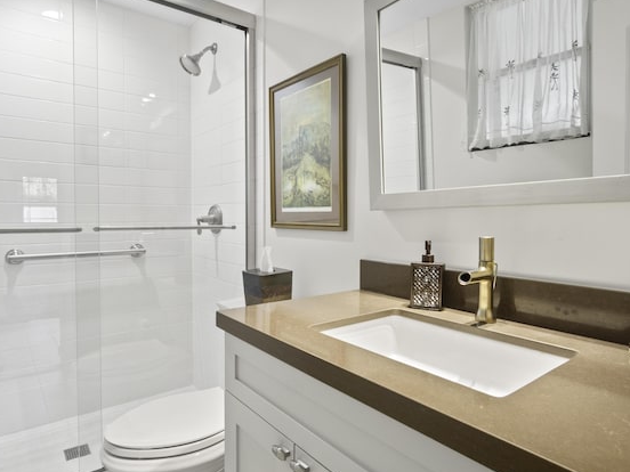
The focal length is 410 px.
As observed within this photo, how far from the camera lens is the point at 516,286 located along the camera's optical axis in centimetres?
99

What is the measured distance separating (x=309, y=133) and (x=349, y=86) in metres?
0.25

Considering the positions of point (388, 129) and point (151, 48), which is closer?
point (388, 129)

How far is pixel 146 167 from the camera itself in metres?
1.88

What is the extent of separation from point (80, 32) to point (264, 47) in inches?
31.5

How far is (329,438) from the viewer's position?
0.72 metres

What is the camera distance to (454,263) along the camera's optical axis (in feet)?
3.75

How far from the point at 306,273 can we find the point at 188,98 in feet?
3.41

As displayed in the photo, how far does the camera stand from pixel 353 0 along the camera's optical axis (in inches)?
56.5

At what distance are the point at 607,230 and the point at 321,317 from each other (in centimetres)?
64

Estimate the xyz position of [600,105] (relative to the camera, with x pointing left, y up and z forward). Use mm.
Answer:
(-584, 268, 875)

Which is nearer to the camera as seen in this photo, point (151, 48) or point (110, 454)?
point (110, 454)

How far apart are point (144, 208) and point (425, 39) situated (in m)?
1.37

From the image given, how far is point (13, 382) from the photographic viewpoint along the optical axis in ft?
5.88

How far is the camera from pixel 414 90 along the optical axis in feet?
4.05

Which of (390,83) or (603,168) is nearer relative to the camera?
(603,168)

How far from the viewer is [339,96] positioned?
1476mm

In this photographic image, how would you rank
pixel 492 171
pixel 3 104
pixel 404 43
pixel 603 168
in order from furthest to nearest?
1. pixel 3 104
2. pixel 404 43
3. pixel 492 171
4. pixel 603 168

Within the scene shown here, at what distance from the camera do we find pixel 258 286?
155cm

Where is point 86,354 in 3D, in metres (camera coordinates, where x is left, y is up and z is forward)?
(1.03, -0.53, 1.80)

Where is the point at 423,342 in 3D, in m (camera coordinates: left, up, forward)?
(-0.27, -0.26, 1.03)

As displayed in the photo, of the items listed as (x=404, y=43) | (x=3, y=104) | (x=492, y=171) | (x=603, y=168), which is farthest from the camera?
(x=3, y=104)

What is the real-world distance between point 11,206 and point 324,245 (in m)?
1.38
